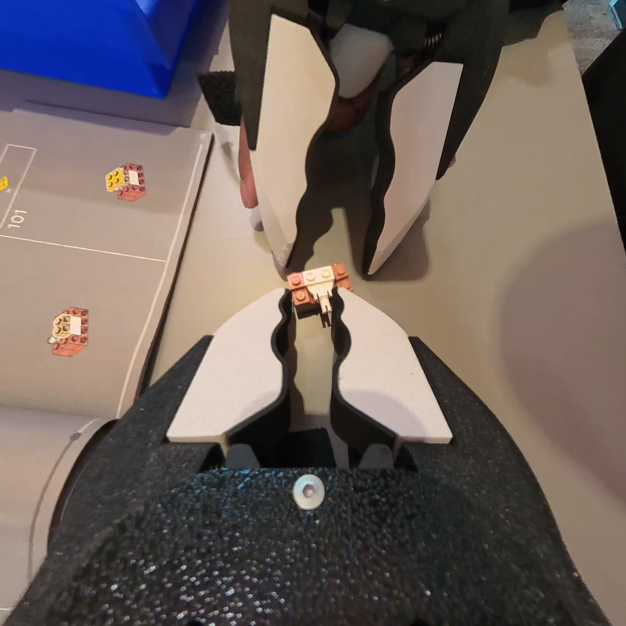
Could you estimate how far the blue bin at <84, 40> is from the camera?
Depth: 5.8 inches.

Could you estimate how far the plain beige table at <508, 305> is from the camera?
Depth: 6.3 inches.

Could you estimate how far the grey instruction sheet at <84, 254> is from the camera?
Depth: 5.9 inches.

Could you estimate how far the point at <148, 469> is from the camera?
Depth: 2.2 inches.

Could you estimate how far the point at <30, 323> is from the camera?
Depth: 5.5 inches.

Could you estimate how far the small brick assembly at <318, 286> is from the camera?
Depth: 5.4 inches.

